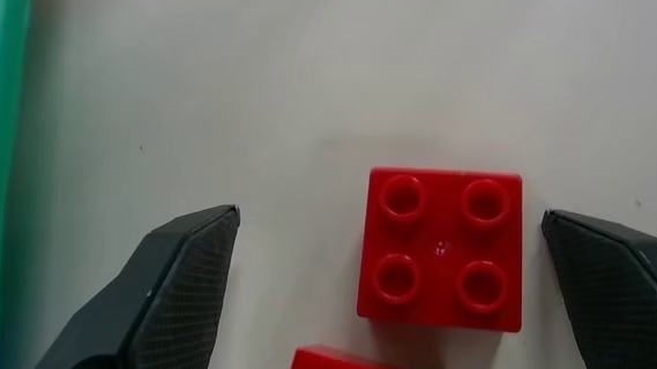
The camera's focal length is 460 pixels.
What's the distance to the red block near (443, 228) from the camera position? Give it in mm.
92 millimeters, roughly.
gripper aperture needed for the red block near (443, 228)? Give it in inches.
Just about 1.2 inches.
